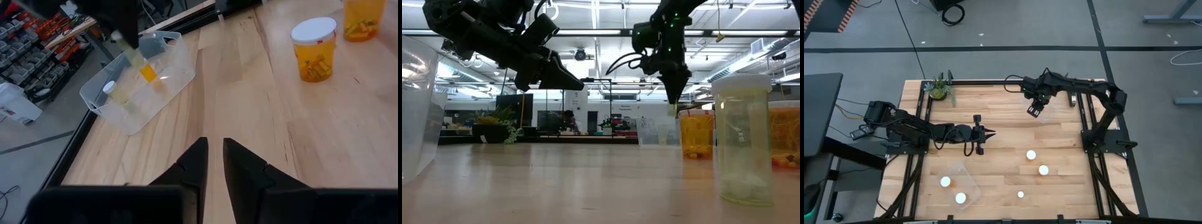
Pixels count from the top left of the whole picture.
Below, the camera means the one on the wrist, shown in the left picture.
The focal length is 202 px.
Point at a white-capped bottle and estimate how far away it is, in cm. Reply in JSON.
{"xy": [316, 47], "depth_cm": 22.3}
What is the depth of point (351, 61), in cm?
26.0
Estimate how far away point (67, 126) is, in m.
2.55
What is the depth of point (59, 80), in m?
3.71
